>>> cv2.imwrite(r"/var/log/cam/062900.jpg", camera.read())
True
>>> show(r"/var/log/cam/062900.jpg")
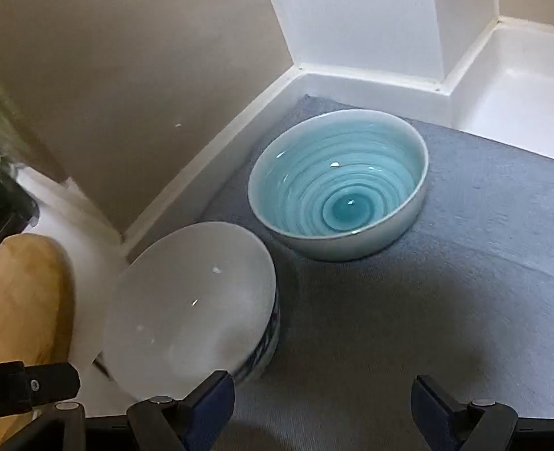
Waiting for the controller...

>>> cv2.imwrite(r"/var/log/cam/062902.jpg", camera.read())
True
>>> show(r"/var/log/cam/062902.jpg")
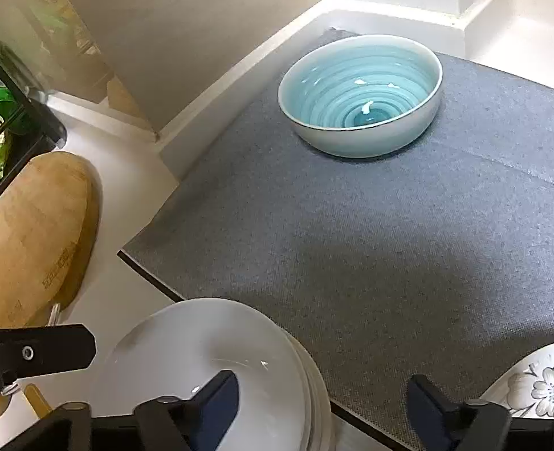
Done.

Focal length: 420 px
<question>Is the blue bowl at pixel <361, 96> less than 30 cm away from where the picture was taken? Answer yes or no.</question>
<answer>no</answer>
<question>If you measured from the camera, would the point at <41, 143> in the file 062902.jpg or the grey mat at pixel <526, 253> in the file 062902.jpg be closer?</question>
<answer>the grey mat at pixel <526, 253> in the file 062902.jpg</answer>
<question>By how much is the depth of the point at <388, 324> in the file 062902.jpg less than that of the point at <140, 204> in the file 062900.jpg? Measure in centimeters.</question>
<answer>8 cm</answer>
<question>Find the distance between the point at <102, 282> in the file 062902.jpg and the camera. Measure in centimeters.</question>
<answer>34 cm</answer>
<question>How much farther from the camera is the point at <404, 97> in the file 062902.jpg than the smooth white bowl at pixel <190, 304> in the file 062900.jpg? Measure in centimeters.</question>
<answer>8 cm</answer>
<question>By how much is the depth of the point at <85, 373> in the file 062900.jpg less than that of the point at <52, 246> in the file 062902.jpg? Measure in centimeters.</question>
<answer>6 cm</answer>
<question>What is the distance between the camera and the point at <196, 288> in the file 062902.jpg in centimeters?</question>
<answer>30 cm</answer>
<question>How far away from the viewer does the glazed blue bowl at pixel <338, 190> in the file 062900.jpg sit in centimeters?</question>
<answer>32 cm</answer>
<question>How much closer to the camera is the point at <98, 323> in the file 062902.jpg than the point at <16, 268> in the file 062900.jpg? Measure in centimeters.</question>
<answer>11 cm</answer>
